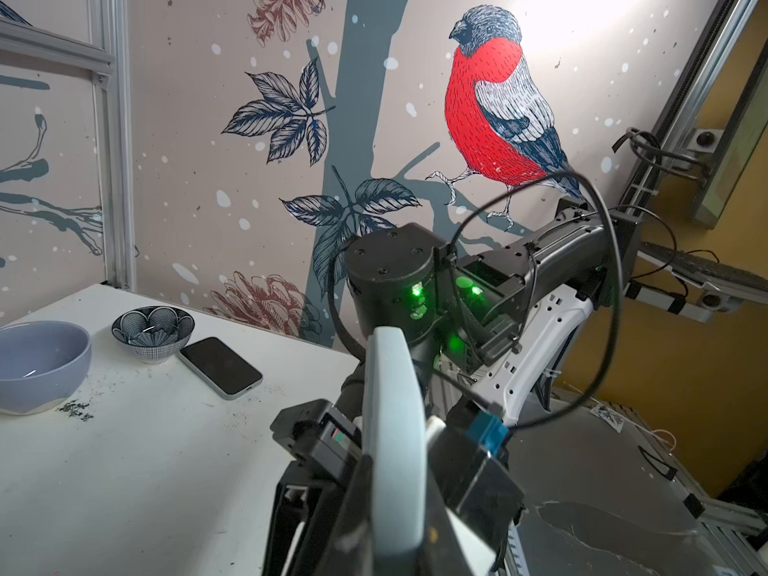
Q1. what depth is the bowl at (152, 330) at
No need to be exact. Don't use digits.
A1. fifty-eight centimetres

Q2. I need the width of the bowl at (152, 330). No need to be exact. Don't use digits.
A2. eleven centimetres

